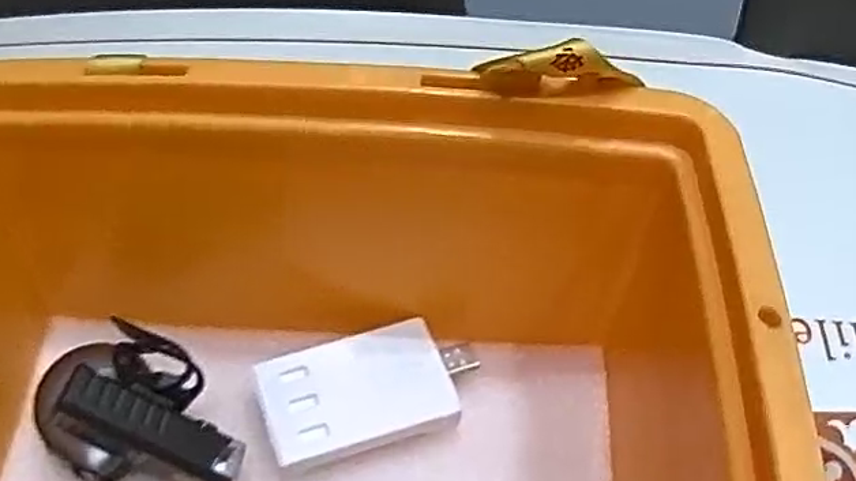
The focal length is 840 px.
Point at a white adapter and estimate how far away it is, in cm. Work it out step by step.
Pixel: (356, 394)
Edges: (264, 423), (445, 365)
Size in the image = √((445 − 264)² + (423 − 365)²) = 190 px
Real size ≈ 7.5 cm
Distance = focal length × real size ÷ size in the image = 840 × 7.5 ÷ 190 = 33.2 cm
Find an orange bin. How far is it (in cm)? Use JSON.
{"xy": [749, 337], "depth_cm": 21.4}
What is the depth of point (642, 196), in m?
0.290
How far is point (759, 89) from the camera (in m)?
0.519
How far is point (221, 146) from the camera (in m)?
0.287
